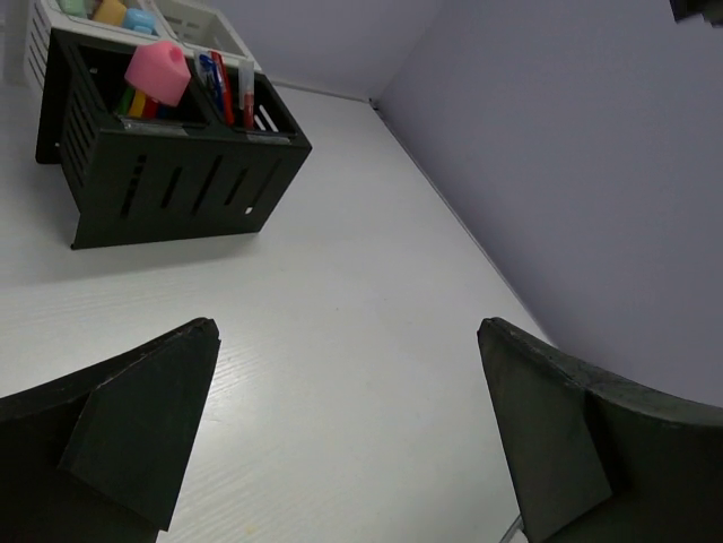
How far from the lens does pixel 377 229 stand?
637 mm

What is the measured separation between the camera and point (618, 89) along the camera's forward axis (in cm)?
66.9

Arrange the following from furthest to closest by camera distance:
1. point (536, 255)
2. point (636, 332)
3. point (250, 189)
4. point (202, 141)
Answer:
point (536, 255) → point (636, 332) → point (250, 189) → point (202, 141)

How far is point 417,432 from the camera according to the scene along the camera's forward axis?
45.4cm

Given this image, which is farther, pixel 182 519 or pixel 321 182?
pixel 321 182

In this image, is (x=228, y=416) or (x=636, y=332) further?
(x=636, y=332)

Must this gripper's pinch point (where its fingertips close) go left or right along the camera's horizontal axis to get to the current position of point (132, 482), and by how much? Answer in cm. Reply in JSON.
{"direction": "left", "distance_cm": 4.6}

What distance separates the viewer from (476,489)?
0.45 meters

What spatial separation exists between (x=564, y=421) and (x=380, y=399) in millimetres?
376

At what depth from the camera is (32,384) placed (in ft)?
0.95

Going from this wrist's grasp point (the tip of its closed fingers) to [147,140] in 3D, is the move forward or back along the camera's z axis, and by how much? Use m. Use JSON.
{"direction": "forward", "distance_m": 0.162}

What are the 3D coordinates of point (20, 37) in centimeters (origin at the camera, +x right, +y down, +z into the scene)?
(-30.7, -21.4, 39.2)

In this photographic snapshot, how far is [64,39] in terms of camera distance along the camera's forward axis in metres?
0.32

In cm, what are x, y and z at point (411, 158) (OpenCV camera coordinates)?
(9.1, -23.1, 85.9)

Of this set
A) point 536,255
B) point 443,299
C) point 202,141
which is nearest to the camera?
point 202,141

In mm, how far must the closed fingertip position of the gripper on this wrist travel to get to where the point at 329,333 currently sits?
323

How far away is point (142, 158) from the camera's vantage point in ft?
1.06

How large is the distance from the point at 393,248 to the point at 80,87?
415mm

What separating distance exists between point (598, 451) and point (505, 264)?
2.574 ft

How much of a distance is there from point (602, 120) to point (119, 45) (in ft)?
2.19

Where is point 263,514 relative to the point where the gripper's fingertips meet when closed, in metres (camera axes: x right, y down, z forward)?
(-0.069, 0.158, 0.174)

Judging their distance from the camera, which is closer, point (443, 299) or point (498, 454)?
point (498, 454)

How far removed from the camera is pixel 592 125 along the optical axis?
2.292ft

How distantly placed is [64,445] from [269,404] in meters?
0.32

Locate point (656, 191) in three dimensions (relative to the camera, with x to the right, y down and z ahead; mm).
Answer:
(438, -129, 655)

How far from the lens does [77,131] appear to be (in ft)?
1.11

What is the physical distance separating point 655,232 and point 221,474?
678mm
